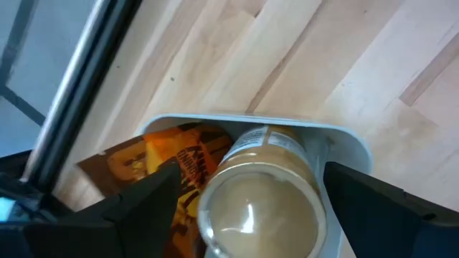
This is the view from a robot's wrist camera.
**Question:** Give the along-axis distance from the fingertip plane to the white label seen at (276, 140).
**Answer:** Something like 0.9 inches.

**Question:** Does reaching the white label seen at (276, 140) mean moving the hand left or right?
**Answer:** I'm going with right.

